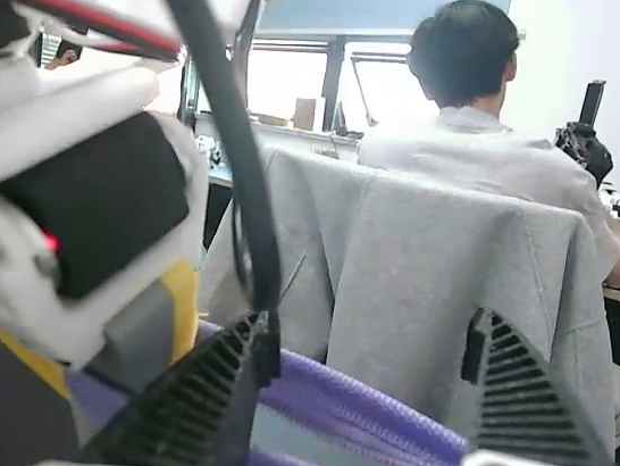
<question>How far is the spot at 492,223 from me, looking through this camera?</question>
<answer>492 millimeters.</answer>
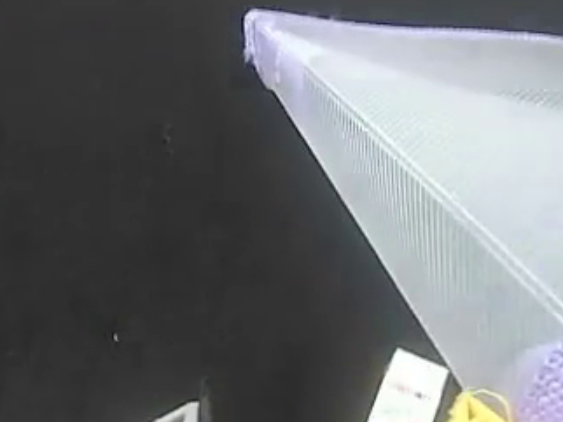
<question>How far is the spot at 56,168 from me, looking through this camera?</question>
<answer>284 millimeters.</answer>
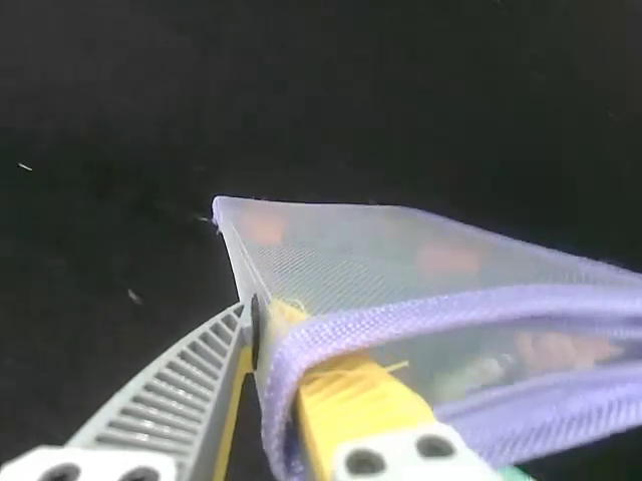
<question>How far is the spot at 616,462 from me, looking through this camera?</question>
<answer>337 millimeters.</answer>
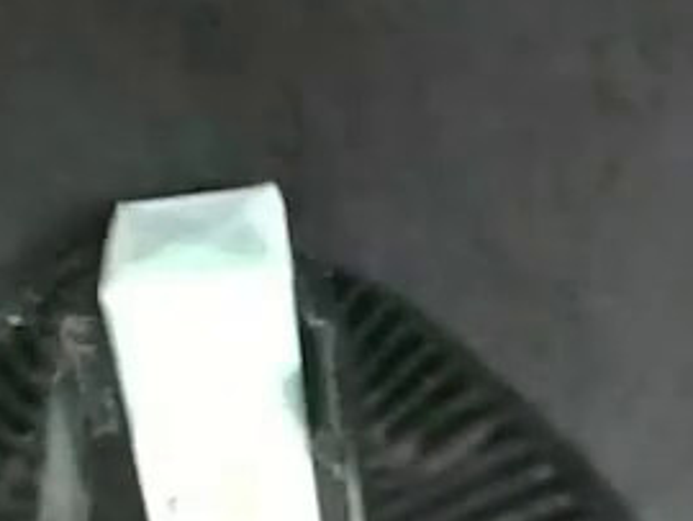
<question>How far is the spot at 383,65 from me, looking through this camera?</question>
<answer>127 millimeters.</answer>
